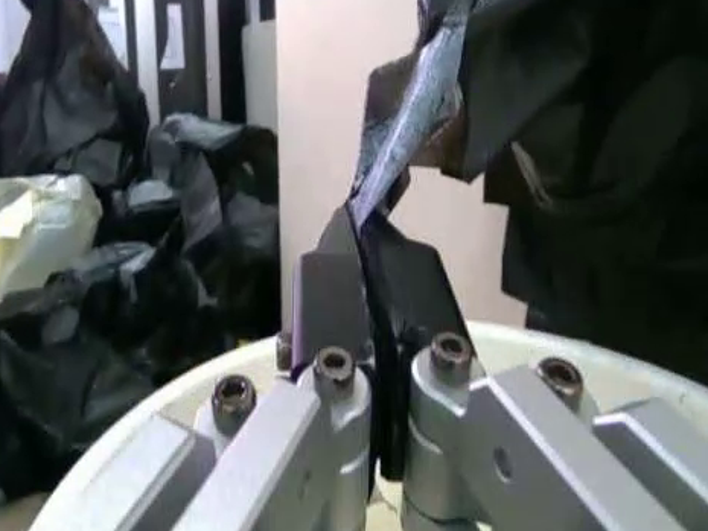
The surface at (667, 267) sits 12 in from the camera.
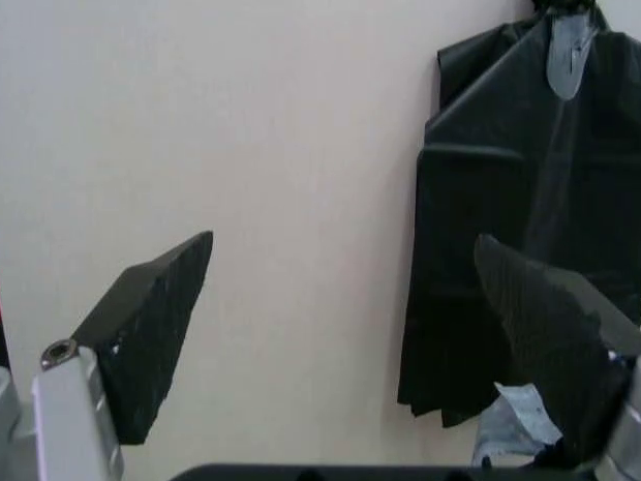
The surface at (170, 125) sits 13 in from the camera.
